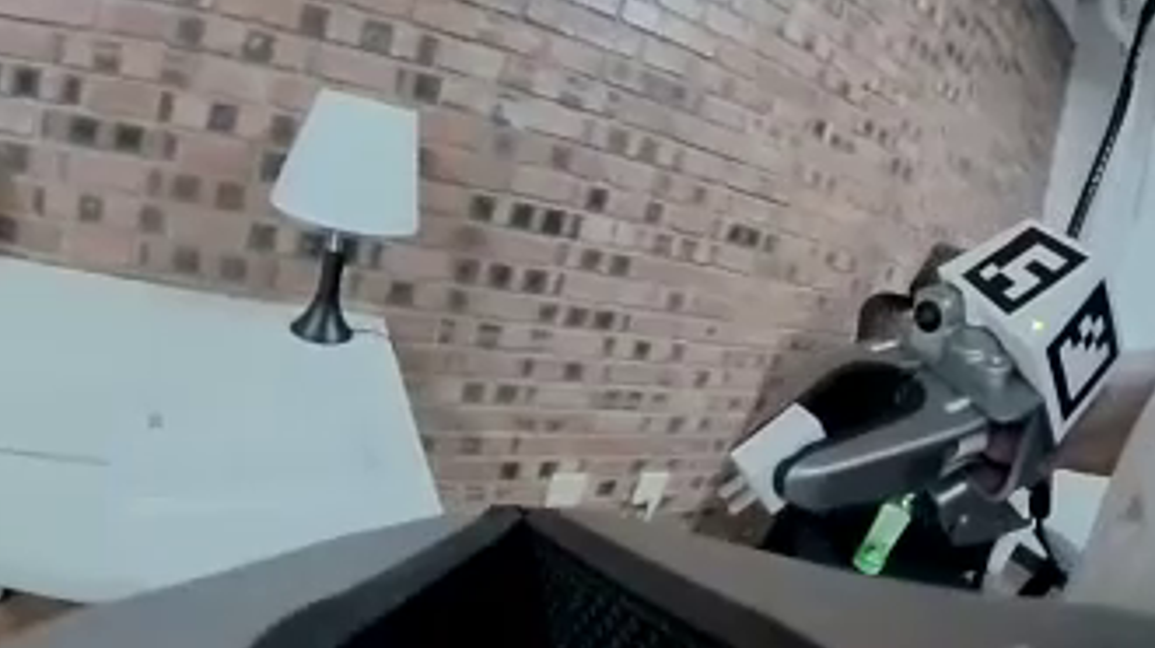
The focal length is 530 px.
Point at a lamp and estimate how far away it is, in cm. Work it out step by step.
Pixel: (351, 162)
Edge pixels: (285, 215), (414, 215)
Size in pixels = 414 - 285 = 129 px
Physical size ≈ 17.1 cm
Depth = focal length × physical size / size in pixels = 530 × 17.1 / 129 = 70.3 cm
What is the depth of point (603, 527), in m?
0.104
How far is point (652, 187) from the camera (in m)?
1.030
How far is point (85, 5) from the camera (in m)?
0.626
